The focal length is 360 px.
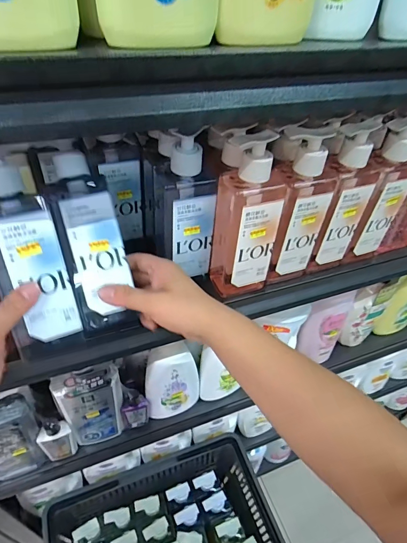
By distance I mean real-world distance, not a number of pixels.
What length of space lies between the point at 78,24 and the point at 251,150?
200mm

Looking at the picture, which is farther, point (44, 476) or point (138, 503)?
point (138, 503)

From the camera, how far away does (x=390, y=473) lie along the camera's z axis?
0.31m

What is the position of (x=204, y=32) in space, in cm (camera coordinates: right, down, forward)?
(0.1, -18.9, 28.3)

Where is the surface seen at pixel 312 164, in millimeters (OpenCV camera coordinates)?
(126, -124, 414)

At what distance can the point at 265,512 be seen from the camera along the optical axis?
0.80 metres

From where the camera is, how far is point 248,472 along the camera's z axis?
877mm

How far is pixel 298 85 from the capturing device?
0.32 m

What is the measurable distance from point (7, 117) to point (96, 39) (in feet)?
0.28

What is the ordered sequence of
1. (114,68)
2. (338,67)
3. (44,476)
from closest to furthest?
(114,68)
(338,67)
(44,476)

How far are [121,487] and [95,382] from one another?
43.5cm

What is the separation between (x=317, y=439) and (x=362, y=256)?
328 mm

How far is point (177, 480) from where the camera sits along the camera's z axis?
2.860 ft

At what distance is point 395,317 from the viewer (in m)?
0.87

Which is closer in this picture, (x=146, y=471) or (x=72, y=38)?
(x=72, y=38)

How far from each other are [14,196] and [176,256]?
0.656 ft

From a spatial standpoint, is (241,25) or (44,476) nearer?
(241,25)

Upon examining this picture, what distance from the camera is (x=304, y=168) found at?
1.365 feet

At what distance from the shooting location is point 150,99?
0.906ft

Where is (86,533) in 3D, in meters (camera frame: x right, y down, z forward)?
(-0.257, 0.576, 0.789)

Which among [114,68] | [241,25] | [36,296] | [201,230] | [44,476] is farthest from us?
[44,476]

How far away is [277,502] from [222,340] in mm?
1288

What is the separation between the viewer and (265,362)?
0.37 meters
